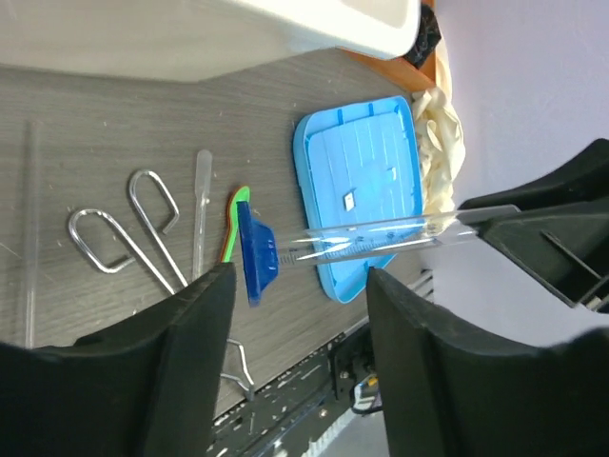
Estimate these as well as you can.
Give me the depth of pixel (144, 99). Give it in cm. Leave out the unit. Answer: 27.5
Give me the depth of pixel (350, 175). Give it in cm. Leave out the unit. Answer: 50.2
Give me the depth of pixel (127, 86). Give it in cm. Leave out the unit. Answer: 26.5
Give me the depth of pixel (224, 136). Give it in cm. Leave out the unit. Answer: 33.7
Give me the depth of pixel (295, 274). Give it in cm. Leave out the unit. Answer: 42.1
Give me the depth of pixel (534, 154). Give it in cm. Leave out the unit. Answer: 66.3
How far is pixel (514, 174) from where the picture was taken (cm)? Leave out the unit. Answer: 68.7
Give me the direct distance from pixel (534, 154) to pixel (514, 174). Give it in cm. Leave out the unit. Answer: 4.6
